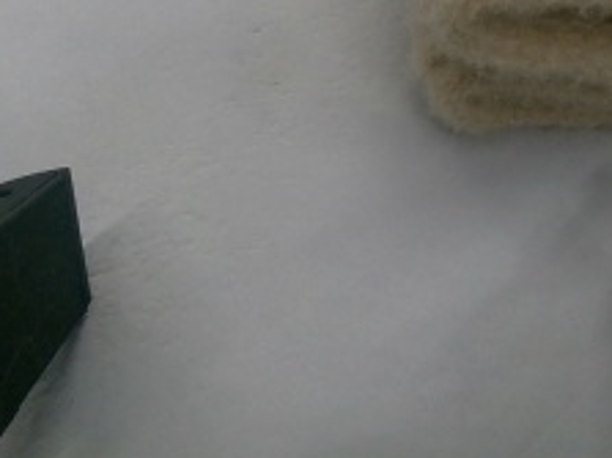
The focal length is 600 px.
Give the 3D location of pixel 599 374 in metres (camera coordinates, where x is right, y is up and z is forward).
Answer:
(0.047, -0.023, 0.094)

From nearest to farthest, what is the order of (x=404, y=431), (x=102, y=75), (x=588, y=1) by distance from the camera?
(x=588, y=1)
(x=404, y=431)
(x=102, y=75)

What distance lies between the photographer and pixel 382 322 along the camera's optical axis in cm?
9.7

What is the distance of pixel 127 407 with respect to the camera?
92mm

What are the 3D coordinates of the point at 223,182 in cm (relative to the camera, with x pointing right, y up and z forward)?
(-1.5, 0.8, 10.7)

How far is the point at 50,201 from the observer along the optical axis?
8.0 centimetres

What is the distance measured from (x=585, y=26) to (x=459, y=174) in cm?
3.9

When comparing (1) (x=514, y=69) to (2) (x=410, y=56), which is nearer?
(1) (x=514, y=69)

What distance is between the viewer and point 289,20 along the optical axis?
12.1 centimetres

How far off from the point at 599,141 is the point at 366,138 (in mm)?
45

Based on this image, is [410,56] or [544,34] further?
[410,56]

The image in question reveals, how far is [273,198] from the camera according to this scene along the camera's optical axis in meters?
0.106

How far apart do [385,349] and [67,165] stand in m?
0.065

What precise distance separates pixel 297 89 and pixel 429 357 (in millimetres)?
56

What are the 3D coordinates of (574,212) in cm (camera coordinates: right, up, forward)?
(4.8, 0.3, 10.5)

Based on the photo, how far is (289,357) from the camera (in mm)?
95

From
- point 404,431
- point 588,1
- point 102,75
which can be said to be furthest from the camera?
point 102,75

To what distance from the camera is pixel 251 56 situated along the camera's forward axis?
11.8 centimetres

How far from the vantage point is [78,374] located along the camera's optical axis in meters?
0.094

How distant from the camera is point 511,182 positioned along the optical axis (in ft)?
0.351

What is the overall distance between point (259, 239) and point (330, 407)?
0.030m

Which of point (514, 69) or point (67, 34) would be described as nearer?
point (514, 69)
